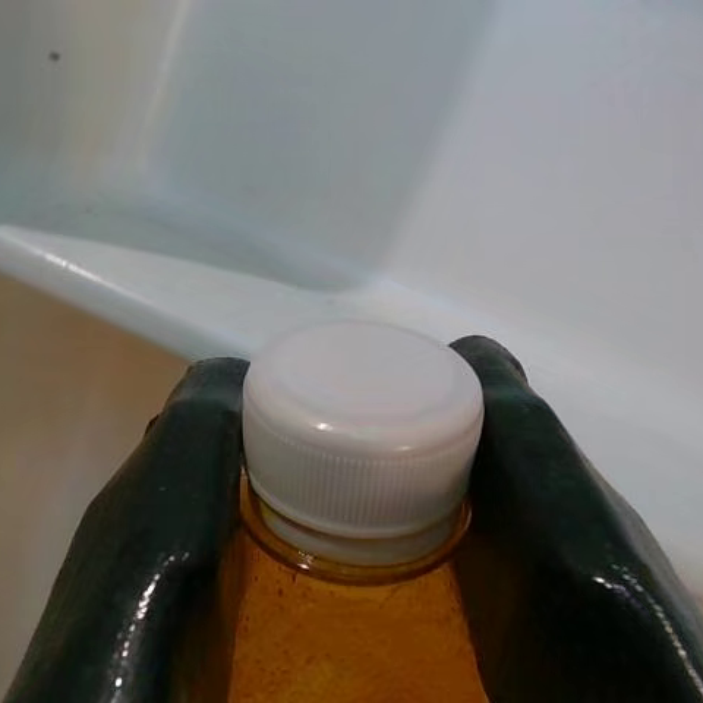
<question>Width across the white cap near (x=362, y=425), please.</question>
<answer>About 27 mm.</answer>
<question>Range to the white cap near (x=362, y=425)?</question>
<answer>About 64 mm.</answer>
